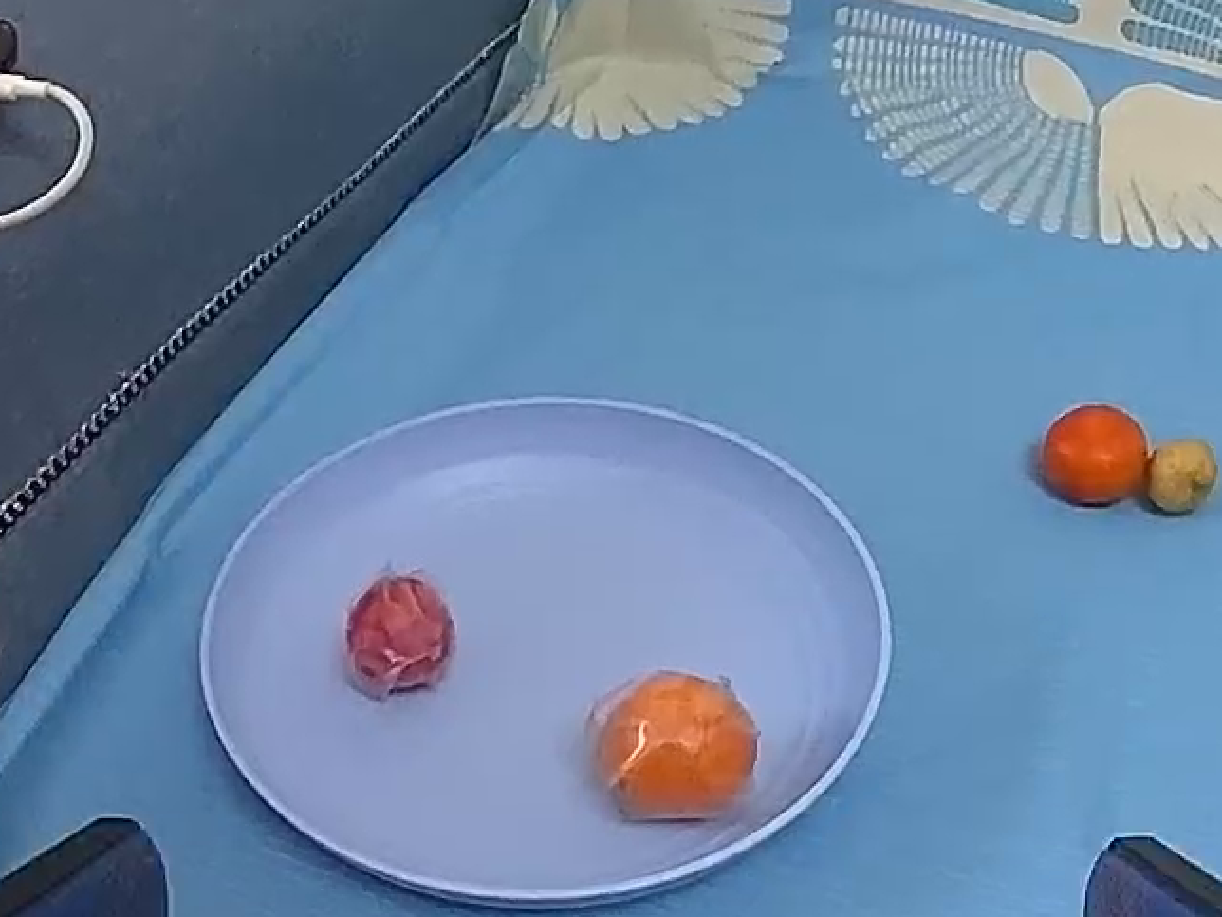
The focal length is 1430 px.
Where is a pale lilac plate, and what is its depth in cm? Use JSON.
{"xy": [490, 471], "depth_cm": 48.4}
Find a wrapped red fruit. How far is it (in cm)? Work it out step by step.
Location: (397, 636)
Edges: (392, 573), (403, 694)
Apparent size = sqrt((403 - 392)**2 + (694 - 573)**2) = 121 px
Actual size ~ 3.5 cm
Depth = focal length * actual size / apparent size = 1430 * 3.5 / 121 = 41.4 cm
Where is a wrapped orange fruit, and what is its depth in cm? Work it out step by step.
Location: (680, 743)
Edges: (594, 747), (758, 747)
Apparent size = 758 - 594 = 164 px
Actual size ~ 4.4 cm
Depth = focal length * actual size / apparent size = 1430 * 4.4 / 164 = 38.4 cm
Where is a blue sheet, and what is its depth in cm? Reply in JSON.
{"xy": [737, 297], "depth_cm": 59.0}
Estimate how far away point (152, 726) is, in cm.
40.1
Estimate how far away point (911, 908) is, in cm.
36.5
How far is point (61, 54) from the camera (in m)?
0.45
